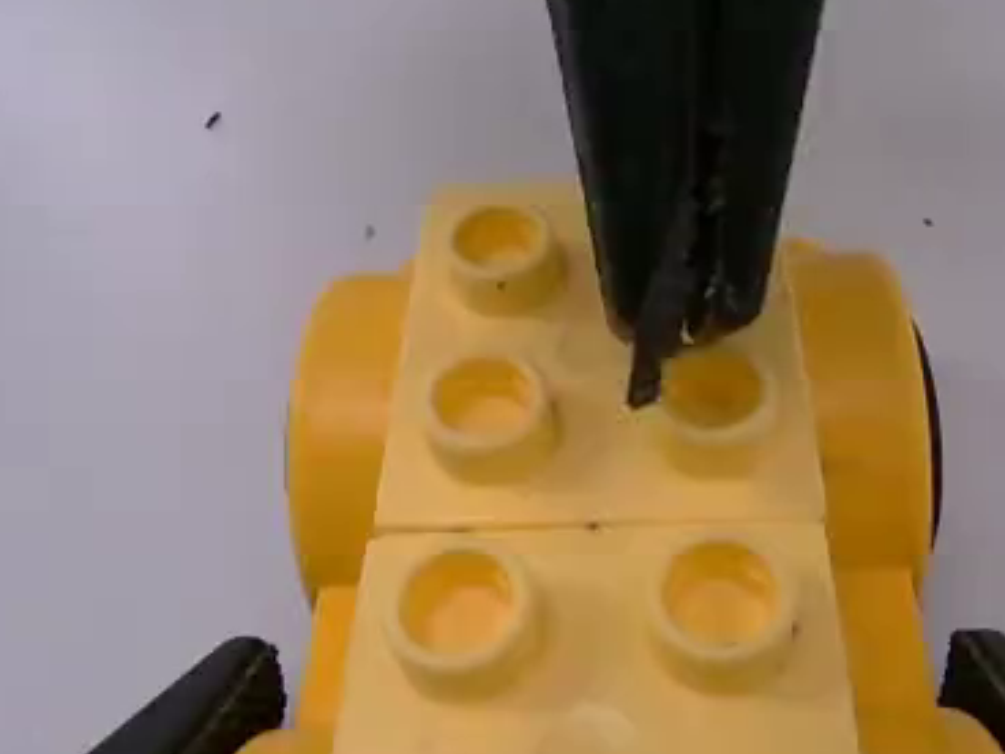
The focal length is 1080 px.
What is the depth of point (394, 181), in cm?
16.3
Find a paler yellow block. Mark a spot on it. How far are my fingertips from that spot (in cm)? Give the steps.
Where the fingertips would meet: pixel (628, 698), depth: about 9.5 cm
Paler yellow block: pixel (596, 744), depth: about 6.5 cm
Forward = object depth - fingertip depth = 6.5 - 9.5 = -3.0 cm
Right of the fingertips: about -0.2 cm
Down from the fingertips: about -0.8 cm
Distance = sqrt(forward^2 + right^2 + down^2) = sqrt((-3.0)^2 + (-0.2)^2 + (-0.8)^2) = 3.1 cm
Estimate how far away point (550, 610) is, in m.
0.071
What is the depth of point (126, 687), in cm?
11.1
